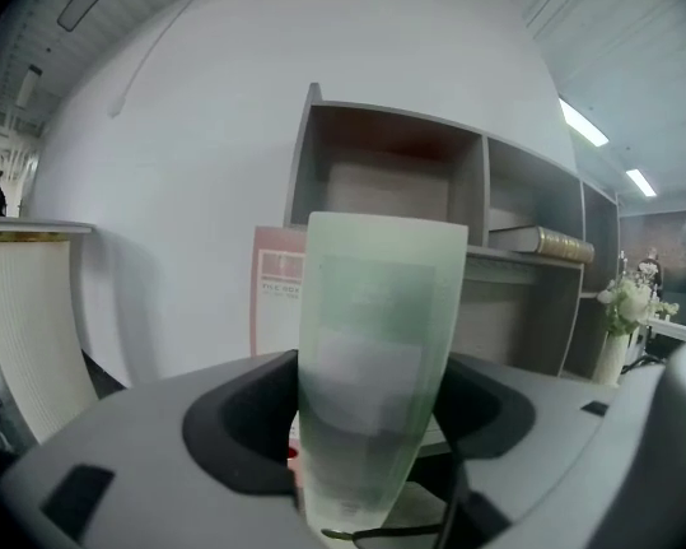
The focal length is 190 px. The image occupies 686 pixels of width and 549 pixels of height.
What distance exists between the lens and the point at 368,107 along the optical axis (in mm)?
240

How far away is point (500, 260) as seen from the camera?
0.336 metres

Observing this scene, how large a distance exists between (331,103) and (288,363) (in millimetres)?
350

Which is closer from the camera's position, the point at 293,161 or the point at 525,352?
the point at 293,161

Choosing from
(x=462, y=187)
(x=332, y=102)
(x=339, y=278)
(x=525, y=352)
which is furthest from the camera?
(x=525, y=352)

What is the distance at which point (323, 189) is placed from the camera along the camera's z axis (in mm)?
384

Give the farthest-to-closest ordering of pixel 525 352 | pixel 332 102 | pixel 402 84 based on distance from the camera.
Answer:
pixel 525 352 > pixel 402 84 > pixel 332 102

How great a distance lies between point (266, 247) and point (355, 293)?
112mm

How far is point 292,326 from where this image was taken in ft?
0.494

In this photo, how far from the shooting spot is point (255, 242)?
0.151 m

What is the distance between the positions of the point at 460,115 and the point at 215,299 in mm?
780

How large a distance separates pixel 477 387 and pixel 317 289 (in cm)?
6.2

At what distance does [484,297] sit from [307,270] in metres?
0.477

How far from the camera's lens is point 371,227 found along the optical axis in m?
0.058

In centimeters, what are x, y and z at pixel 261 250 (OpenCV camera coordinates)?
(-6.6, -1.9, 14.9)

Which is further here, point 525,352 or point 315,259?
point 525,352

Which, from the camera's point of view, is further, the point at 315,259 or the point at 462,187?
the point at 462,187

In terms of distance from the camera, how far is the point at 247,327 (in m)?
0.437

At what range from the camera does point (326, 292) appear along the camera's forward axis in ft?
0.207

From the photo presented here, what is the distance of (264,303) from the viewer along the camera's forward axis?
0.152 meters

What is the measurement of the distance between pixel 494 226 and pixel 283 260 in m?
0.475

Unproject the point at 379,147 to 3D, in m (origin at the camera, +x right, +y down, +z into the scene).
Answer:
(0.074, -0.268, 0.350)

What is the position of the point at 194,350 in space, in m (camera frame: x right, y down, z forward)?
(-0.418, 0.216, 0.458)
